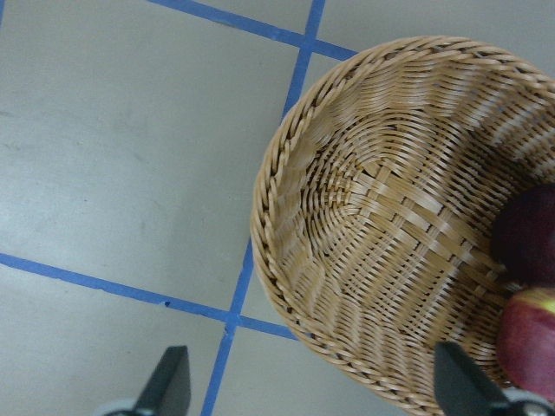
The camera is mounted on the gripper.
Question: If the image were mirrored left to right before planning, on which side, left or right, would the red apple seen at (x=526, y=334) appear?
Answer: left

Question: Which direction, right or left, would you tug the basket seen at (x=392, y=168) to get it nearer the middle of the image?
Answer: left

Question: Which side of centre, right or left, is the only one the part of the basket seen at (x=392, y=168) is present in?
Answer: right

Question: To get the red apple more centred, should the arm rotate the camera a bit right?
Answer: yes

